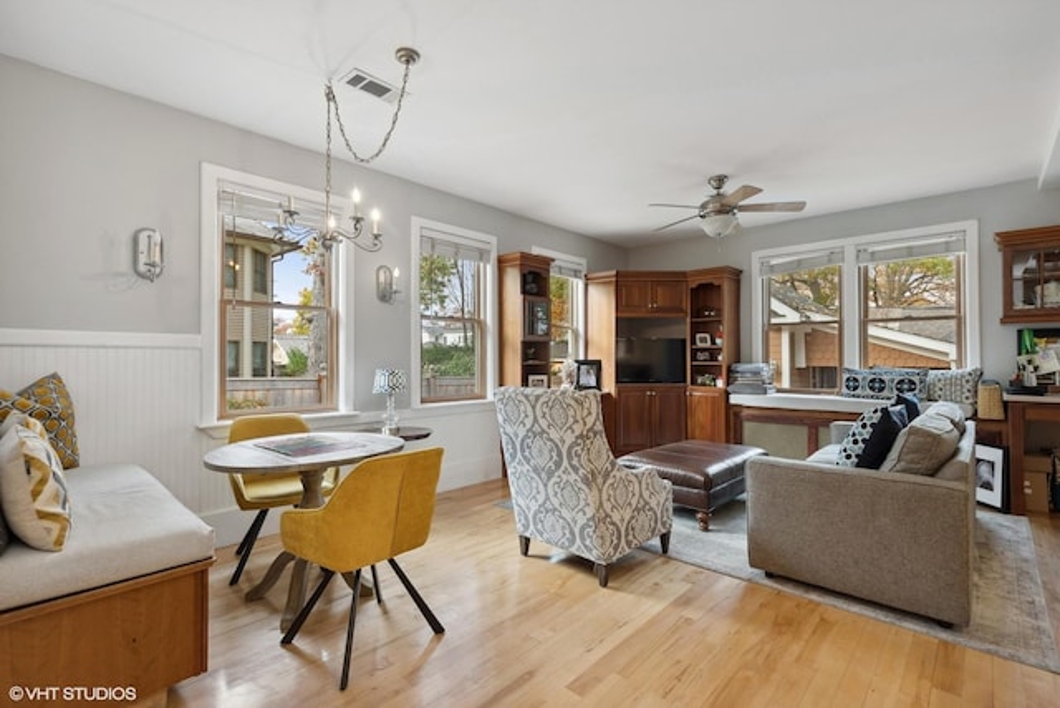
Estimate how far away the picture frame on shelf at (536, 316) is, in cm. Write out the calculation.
Opposite edges: (537, 300), (538, 336)
True span ≈ 35.8 cm
Span in pixels = √((538 - 537)² + (336 - 300)²) = 36 px
Focal length ≈ 530 px
Distance from the camera = focal length × true span / span in pixels = 530 × 35.8 / 36 = 527.1 cm
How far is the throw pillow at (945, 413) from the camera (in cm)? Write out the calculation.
Opposite edges: (924, 410), (964, 432)
True span ≈ 25.9 cm
Span in pixels = √((964 - 924)² + (432 - 410)²) = 46 px
Distance from the camera = focal length × true span / span in pixels = 530 × 25.9 / 46 = 298.4 cm
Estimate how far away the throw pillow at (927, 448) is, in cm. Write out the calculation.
Opposite edges: (880, 470), (962, 423)
True span ≈ 43.1 cm
Span in pixels = √((962 - 880)² + (470 - 423)²) = 95 px
Distance from the camera = focal length × true span / span in pixels = 530 × 43.1 / 95 = 240.5 cm
